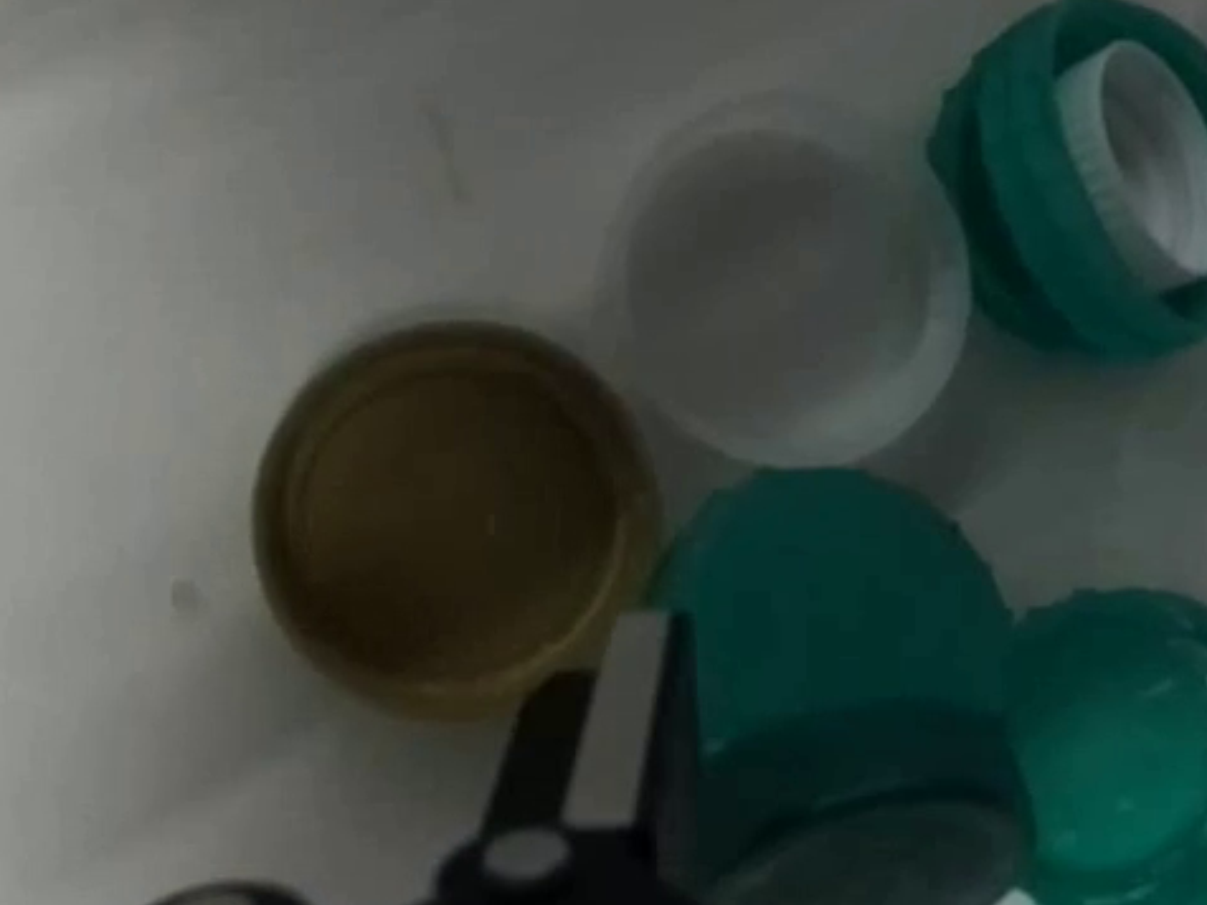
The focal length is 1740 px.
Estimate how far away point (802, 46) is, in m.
0.20
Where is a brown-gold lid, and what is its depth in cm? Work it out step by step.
Pixel: (452, 523)
Edges: (338, 682), (564, 351)
Apparent size = √((564 − 338)² + (682 − 351)²) = 401 px
Physical size ≈ 4.1 cm
Depth = focal length × physical size / apparent size = 1740 × 4.1 / 401 = 17.8 cm
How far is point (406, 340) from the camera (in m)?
0.17
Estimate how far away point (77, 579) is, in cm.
17.3
